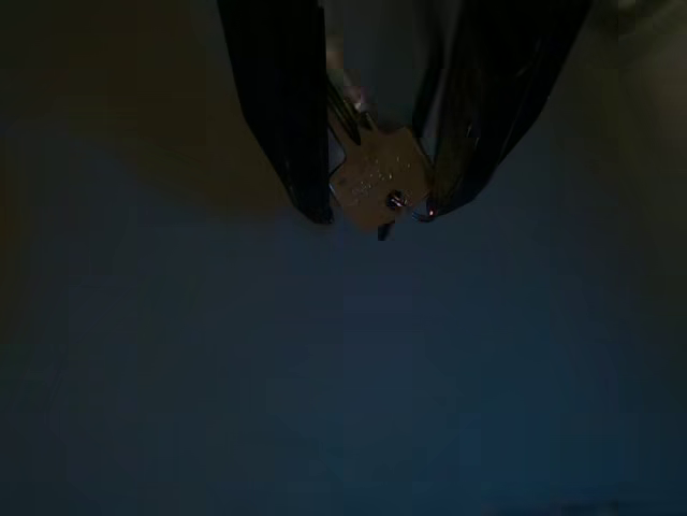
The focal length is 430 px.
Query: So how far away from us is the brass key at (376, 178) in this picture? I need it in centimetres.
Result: 10.3 centimetres
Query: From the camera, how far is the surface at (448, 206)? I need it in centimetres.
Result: 10.0 centimetres
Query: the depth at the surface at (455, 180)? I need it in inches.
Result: 3.6 inches
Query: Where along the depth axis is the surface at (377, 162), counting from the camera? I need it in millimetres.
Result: 101 millimetres
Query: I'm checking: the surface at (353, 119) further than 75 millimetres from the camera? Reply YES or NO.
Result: YES
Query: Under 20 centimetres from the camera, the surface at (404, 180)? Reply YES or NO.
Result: YES
